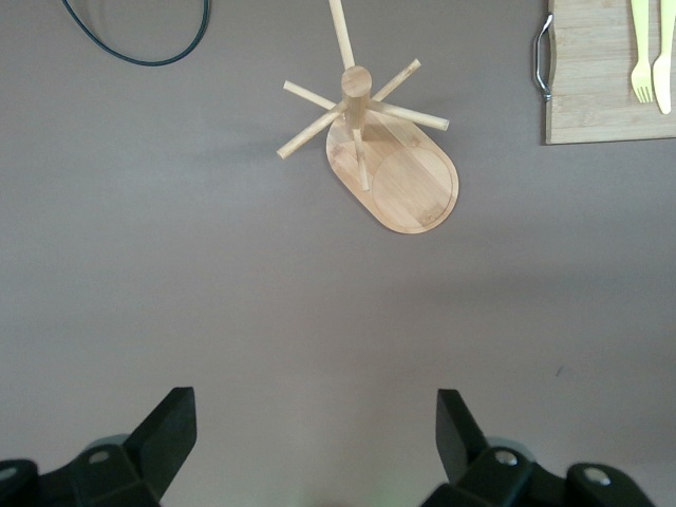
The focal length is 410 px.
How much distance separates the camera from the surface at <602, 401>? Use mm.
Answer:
Estimated at 663 millimetres.
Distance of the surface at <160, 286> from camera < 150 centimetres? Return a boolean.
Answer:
True
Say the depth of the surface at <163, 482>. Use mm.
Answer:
It's roughly 123 millimetres from the lens.
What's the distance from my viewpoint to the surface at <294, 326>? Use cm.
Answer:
The camera is 65.6 centimetres from the surface at <294, 326>.
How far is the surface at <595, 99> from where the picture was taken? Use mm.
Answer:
I'd estimate 576 millimetres.
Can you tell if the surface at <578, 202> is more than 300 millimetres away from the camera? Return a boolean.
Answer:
True
